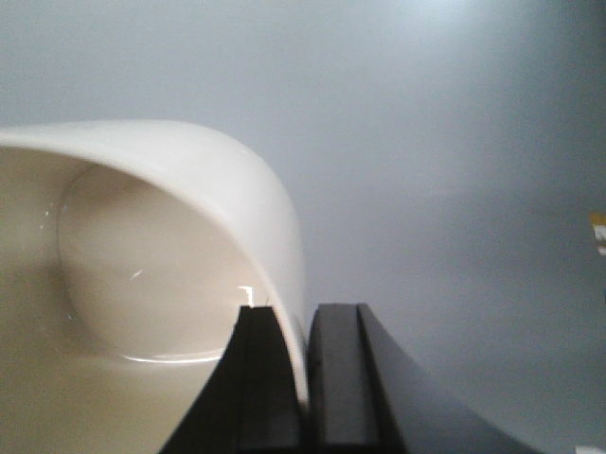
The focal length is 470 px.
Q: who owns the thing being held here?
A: i can't tell who owns it from a photo.
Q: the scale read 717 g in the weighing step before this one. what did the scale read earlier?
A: it read 717 g.
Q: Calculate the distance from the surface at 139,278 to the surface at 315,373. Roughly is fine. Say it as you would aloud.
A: one hundred nine millimetres
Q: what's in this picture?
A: a close-up of a whitish, round-rimmed container like a cup or bowl at the left, with dark gripper fingers at the bottom and a plain grey-blue surface behind.
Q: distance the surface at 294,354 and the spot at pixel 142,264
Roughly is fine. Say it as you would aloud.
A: one hundred three millimetres
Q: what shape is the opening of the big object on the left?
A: round
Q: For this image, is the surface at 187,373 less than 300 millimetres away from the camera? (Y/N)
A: Y
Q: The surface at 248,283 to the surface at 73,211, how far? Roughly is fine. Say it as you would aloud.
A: seventy-one millimetres
